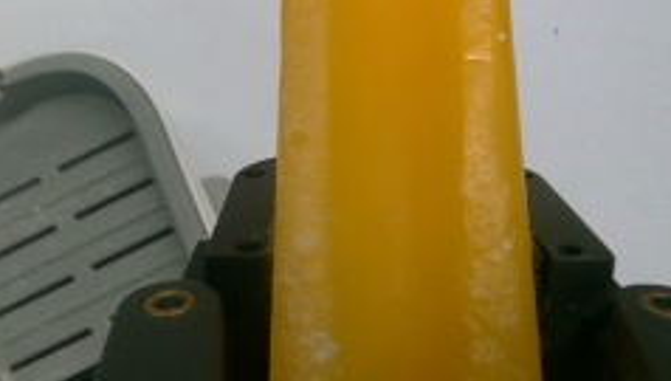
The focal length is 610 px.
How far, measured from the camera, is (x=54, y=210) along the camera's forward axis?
17.8 centimetres

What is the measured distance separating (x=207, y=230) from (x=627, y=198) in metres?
0.168

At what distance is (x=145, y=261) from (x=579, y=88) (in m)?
0.188

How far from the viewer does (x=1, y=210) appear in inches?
7.08

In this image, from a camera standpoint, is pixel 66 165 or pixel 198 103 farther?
pixel 198 103

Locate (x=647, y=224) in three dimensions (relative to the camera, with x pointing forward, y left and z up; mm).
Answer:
(236, -122, -13)

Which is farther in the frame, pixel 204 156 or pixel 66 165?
pixel 204 156

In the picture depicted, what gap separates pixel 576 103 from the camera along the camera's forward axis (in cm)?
25.4

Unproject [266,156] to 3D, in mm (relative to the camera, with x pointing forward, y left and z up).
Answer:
(229, 26, 12)

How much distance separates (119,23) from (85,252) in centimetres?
10.8

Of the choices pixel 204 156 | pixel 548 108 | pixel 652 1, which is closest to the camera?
pixel 204 156

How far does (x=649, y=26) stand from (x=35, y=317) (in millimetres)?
270

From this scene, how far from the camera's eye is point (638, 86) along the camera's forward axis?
26.1cm

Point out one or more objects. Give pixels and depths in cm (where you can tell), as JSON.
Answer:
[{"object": "grey slotted tray", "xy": [12, 235], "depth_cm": 17.7}, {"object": "orange bar", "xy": [401, 252]}]

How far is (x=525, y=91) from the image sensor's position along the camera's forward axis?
253 mm

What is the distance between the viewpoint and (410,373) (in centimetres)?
6.1

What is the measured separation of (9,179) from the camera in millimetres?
182

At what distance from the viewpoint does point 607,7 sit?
0.904ft
